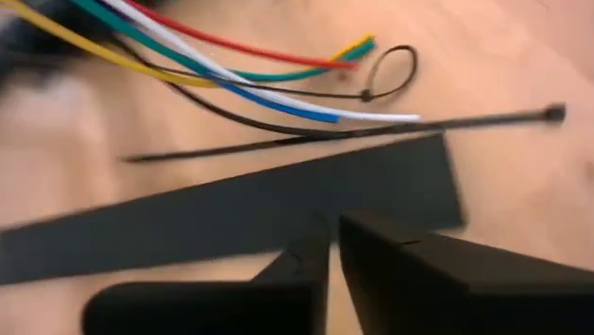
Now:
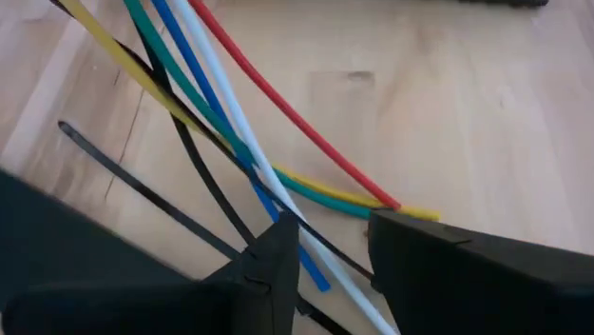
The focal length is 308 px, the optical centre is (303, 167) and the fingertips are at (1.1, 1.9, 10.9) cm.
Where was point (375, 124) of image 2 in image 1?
[308, 17]
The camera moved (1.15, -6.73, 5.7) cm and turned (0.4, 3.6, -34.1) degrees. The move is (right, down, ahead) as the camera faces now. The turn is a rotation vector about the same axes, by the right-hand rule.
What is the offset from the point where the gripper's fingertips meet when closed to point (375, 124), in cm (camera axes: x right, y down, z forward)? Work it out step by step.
Match in image 1: (308, 17)
Lens distortion: small
Corrected for the turn = (308, 17) rotated by (-0.4, -3.6, 34.1) degrees = (372, 43)
Parallax in y = 43 − 124 = -81 px
Pixels from centre = 43 − 167 = -124 px
Depth = (focal length × move down − pixels from centre × move ahead) ÷ parallax = (308 × (-6.73) − (-124) × 5.7) ÷ (-81) = (-2072.84 − (-706.8)) ÷ (-81) = -1366.04 ÷ (-81) = 16.9 cm
Right of the camera = (x − centre x) × depth ÷ focal length = (375 − 303) × 16.9 ÷ 308 = 4.0 cm
Down from the camera = (y − centre y) × depth ÷ focal length = (124 − 167) × 16.9 ÷ 308 = -2.4 cm
From the fingertips = (right, down, depth) − fingertips = (4.0, -2.4, 16.9) − (1.1, 1.9, 10.9) = (2.9, -4.3, 6.0) cm
Would closing now pinch that exact spot? no
